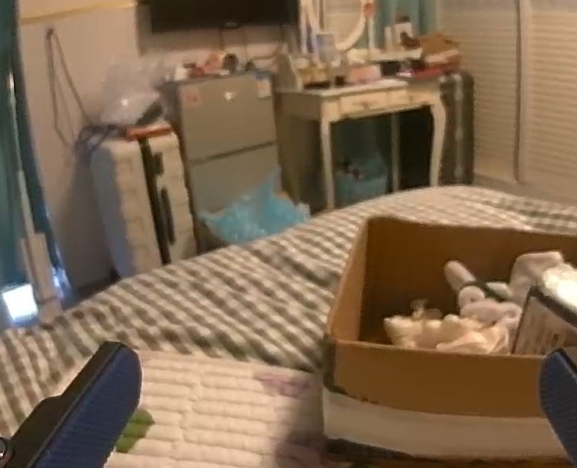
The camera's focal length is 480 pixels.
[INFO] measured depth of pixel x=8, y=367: 38 centimeters
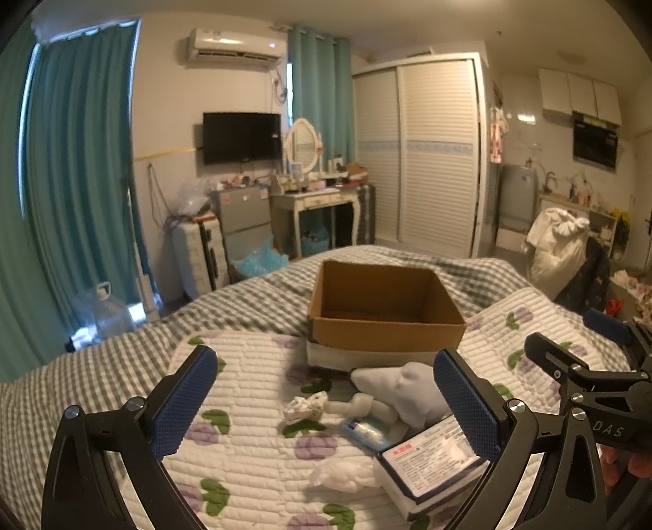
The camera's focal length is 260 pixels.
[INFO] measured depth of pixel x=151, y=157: 149 centimeters
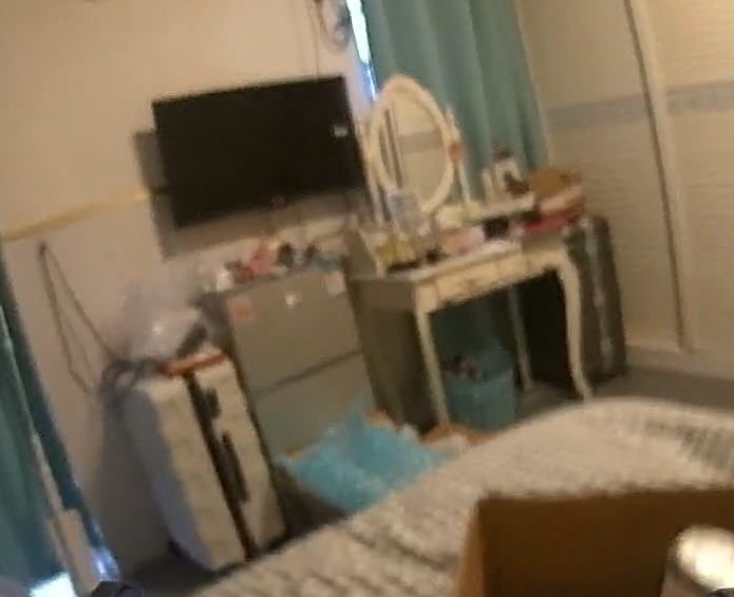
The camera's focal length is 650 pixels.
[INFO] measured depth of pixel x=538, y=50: 278 centimeters
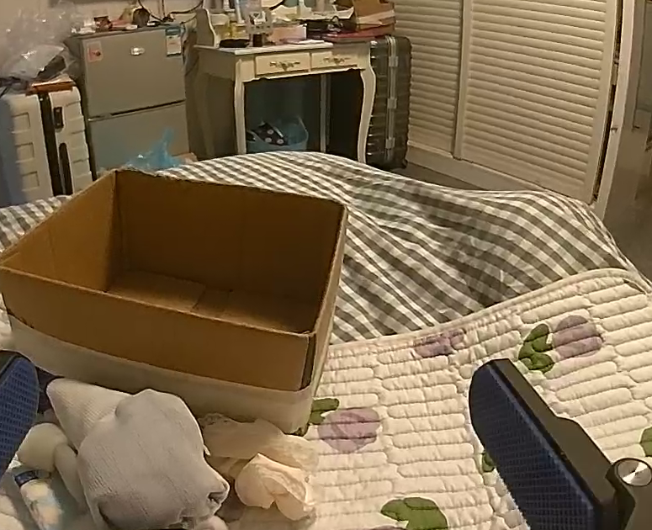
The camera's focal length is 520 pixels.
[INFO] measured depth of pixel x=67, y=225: 38 centimeters
